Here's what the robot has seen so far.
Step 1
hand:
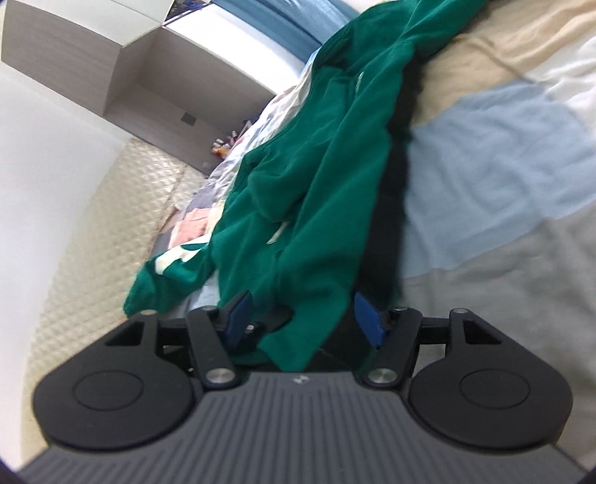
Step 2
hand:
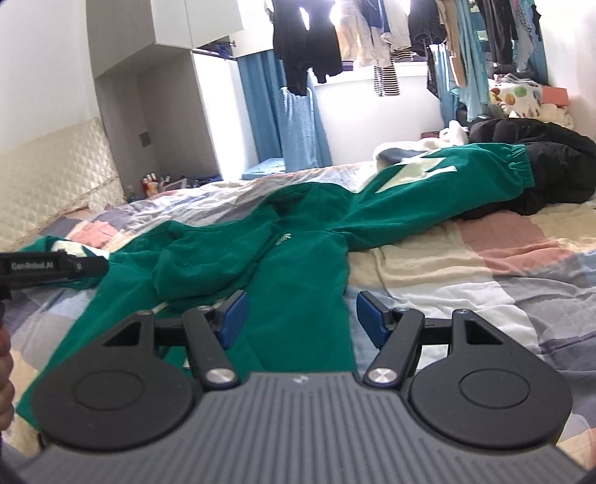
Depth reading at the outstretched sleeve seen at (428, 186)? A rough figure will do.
476 mm

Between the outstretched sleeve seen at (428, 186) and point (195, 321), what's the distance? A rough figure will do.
491 mm

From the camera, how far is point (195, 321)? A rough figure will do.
82 mm

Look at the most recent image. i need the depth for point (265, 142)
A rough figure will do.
2219 mm

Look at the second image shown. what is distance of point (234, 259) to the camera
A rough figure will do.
469 mm

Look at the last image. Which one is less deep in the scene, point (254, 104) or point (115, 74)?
point (115, 74)

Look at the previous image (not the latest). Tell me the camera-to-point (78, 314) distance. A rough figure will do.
767 mm

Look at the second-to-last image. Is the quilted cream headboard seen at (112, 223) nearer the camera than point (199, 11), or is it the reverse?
the quilted cream headboard seen at (112, 223)

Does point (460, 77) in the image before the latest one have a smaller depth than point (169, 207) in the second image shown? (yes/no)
yes

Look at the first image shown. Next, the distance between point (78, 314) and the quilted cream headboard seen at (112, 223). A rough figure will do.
435 mm

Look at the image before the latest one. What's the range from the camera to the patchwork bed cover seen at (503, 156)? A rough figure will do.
167 mm

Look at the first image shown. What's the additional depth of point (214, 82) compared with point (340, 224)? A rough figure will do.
1179 mm

